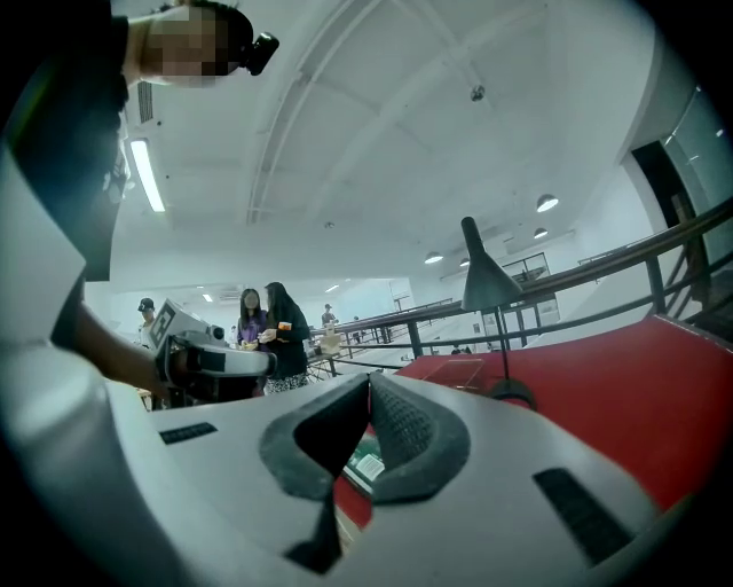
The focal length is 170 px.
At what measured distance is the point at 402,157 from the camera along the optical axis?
2841 millimetres

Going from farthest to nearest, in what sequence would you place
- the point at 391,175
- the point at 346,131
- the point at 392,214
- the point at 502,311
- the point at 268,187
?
the point at 502,311
the point at 392,214
the point at 391,175
the point at 268,187
the point at 346,131

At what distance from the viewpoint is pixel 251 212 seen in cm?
300.3

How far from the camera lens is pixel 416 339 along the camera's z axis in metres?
1.196

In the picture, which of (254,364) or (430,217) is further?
(430,217)

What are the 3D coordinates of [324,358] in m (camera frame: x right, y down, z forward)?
(-0.514, 0.814, 1.957)

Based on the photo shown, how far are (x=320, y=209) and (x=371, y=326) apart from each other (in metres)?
3.377

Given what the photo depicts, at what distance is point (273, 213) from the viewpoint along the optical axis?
352.2 cm

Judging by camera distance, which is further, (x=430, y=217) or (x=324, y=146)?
(x=430, y=217)

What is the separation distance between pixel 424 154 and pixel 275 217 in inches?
137.56

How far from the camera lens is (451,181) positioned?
3563mm

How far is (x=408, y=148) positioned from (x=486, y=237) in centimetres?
510.5

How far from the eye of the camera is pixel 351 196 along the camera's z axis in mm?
3712

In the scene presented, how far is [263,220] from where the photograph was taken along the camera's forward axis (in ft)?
11.527

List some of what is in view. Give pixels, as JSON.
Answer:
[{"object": "packet", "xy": [367, 461]}]

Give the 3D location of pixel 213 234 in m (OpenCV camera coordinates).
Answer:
(-3.426, -1.237, 3.003)

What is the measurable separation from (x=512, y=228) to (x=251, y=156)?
8.049 m

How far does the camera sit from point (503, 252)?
5582 mm
